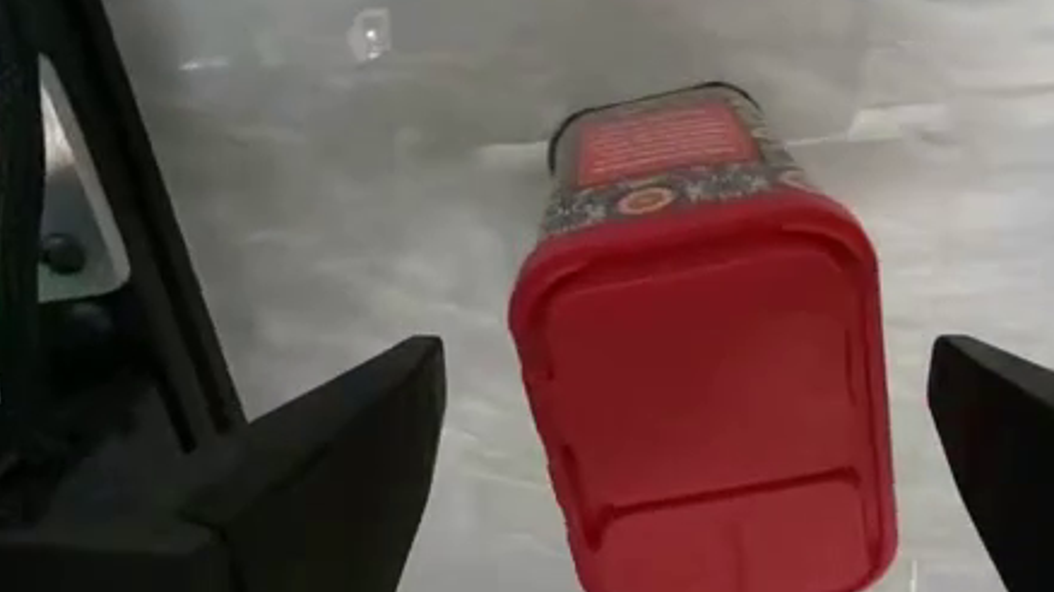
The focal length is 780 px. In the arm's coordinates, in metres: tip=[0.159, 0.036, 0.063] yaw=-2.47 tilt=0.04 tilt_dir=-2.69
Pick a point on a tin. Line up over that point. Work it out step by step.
Tin: pixel (703, 376)
Where the gripper would land: (692, 367)
Gap right in the image ≈ 0.002 m
Gap up in the image ≈ 0.001 m
Image right, in the arm's axes = (cos(yaw), sin(yaw)) = (cos(-2.47), sin(-2.47)) = (-0.783, -0.622)
Image up, in the arm's axes = (-sin(yaw), cos(yaw)) = (0.622, -0.783)
Move = gap right × image right + gap up × image up = 0.002 × (-0.783, -0.622) + 0.001 × (0.622, -0.783) = (-0.001, -0.002) m
New position = tip + move = (0.159, 0.036) + (-0.001, -0.002) = (0.158, 0.034) m
Length of the move = √((-0.001)² + (-0.002)²) = 0.002 m
Already lined up (within 0.02 m)? 0.002 < 0.02, so yes
